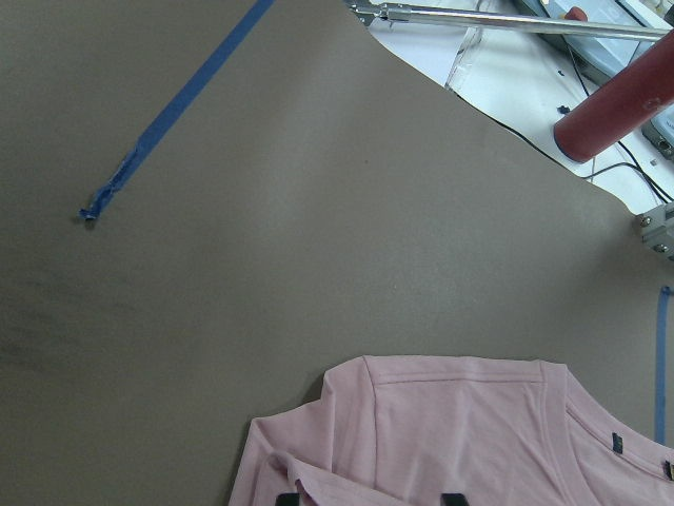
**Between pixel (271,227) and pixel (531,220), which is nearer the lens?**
Closer: pixel (271,227)

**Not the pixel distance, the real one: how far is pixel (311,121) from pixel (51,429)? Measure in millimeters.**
Best guess: 235mm.

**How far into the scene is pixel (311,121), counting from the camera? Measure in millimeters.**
That's 338mm.

